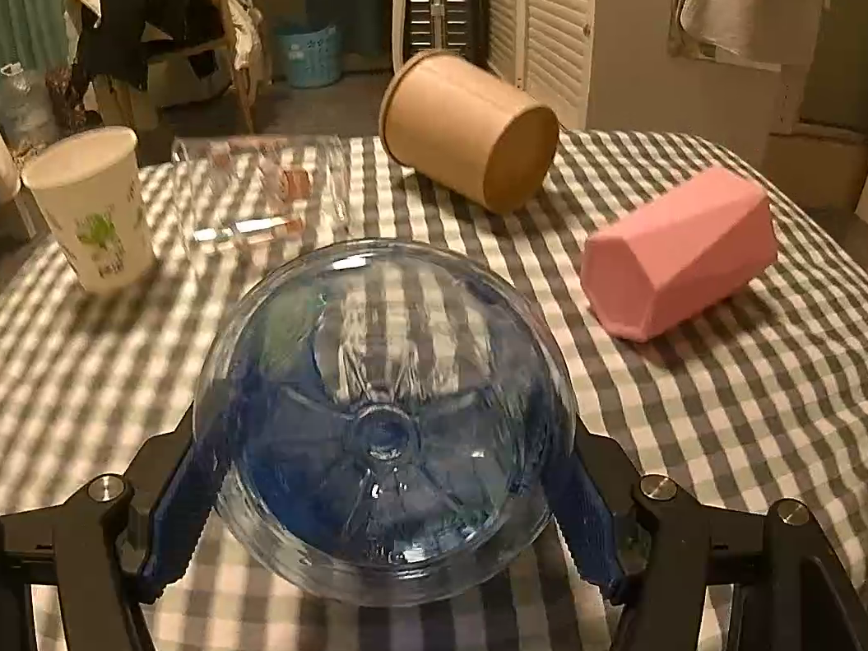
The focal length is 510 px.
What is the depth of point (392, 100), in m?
0.310
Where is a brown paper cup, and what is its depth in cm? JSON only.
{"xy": [451, 118], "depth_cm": 28.4}
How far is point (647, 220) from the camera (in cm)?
20.0
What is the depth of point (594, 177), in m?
0.338
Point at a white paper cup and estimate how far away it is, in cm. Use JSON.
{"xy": [81, 182], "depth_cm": 22.1}
